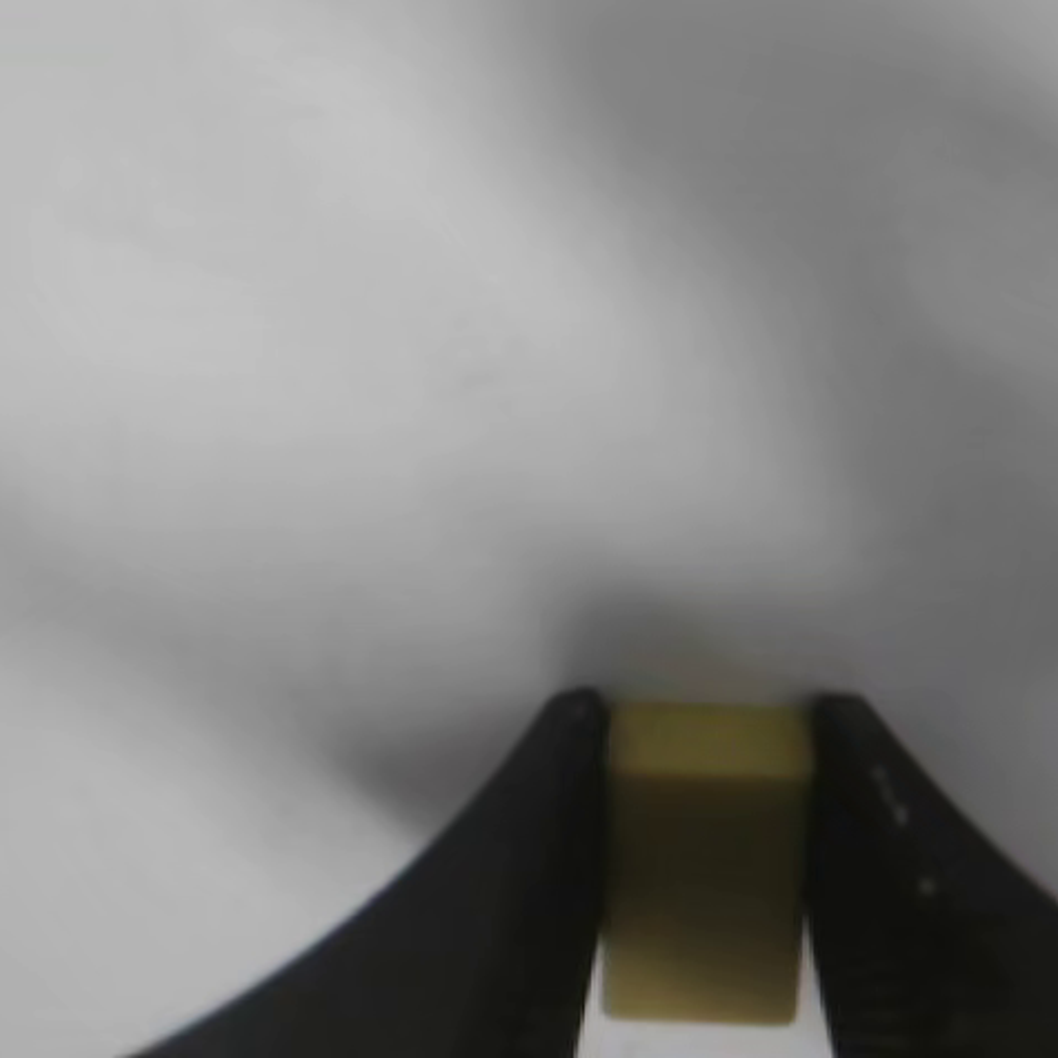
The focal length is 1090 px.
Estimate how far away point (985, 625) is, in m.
0.113
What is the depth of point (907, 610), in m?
0.112
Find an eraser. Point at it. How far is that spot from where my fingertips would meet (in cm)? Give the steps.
Where the fingertips would meet: at (703, 772), depth ≈ 12.0 cm
Eraser: at (701, 847), depth ≈ 10.6 cm
Ahead = object depth - fingertip depth = 10.6 - 12.0 = -1.4 cm
Right of the fingertips ≈ 0.0 cm
Down from the fingertips ≈ 0.4 cm
Total distance = √(ahead² + right² + down²) = √((-1.4)² + 0.0² + 0.4²) = 1.5 cm
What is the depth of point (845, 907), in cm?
10.0
